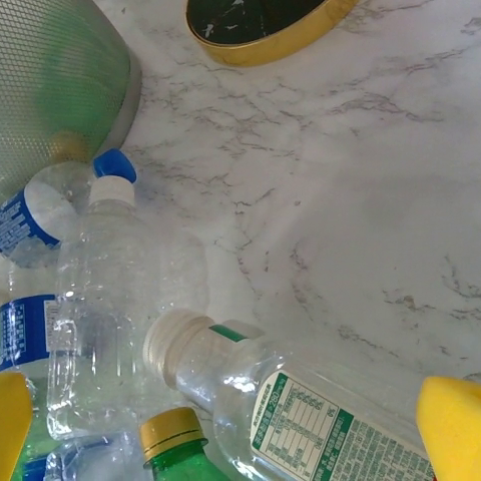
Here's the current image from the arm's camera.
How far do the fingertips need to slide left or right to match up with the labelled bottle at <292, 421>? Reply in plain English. Taken left-right from the claw, the labelled bottle at <292, 421> is located 1.0 in right.
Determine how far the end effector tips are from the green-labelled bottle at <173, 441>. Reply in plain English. From the end effector fingertips to the green-labelled bottle at <173, 441> it is 4.2 in.
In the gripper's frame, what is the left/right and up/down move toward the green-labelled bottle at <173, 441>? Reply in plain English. Aligning the claw with the green-labelled bottle at <173, 441> in the end effector's frame takes 0.9 in left and 3.4 in down.
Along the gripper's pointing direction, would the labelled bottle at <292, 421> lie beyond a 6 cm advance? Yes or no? no
